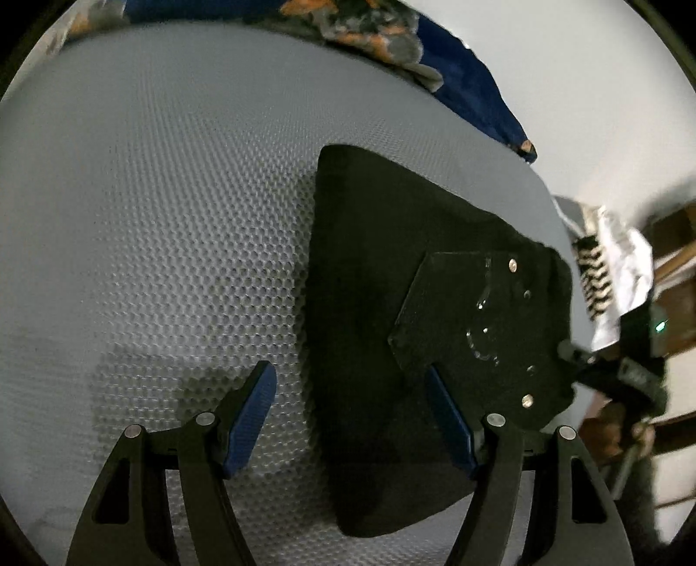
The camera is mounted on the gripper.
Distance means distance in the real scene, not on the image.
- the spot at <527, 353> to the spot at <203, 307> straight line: 22 centimetres.
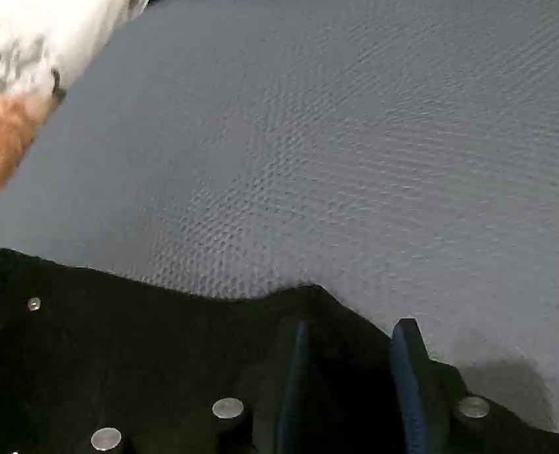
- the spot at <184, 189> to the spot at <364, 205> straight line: 12 centimetres.
